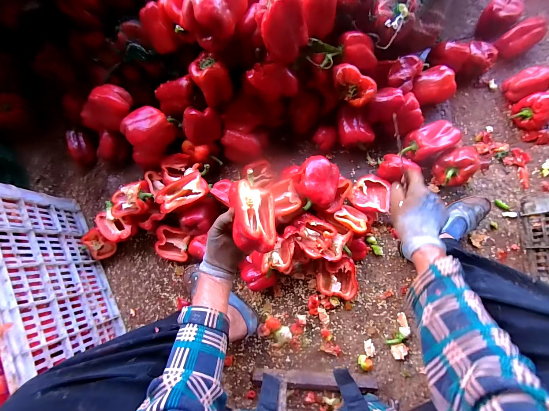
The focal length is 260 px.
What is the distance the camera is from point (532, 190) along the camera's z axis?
0.685 metres

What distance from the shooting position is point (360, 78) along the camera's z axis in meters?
0.569

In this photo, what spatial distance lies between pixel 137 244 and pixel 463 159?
869 mm

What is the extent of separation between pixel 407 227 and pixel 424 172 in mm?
358

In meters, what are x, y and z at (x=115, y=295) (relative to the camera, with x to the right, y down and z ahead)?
(-0.437, 0.247, 0.699)

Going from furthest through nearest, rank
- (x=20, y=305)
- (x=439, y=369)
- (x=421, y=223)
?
1. (x=20, y=305)
2. (x=421, y=223)
3. (x=439, y=369)

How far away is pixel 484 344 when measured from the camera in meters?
0.303

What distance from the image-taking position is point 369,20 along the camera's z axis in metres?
0.554

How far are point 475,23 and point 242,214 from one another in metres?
0.948

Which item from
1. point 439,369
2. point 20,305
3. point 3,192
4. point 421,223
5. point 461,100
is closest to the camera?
point 439,369

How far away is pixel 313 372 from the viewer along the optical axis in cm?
63.7

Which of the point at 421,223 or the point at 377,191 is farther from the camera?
the point at 377,191

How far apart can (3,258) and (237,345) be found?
0.519m

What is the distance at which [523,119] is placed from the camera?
0.689 metres

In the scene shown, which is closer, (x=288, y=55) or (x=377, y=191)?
(x=288, y=55)

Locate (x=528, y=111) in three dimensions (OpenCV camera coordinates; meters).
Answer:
(0.672, -0.248, 0.673)

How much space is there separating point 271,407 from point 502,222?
0.712 m

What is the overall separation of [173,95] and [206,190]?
0.243m

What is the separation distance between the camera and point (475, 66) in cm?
70.1

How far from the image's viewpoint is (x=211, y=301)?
40.9cm

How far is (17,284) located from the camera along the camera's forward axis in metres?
0.480

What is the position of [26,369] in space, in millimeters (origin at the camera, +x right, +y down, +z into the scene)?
(-413, 273, 425)

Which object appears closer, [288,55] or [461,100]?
[288,55]
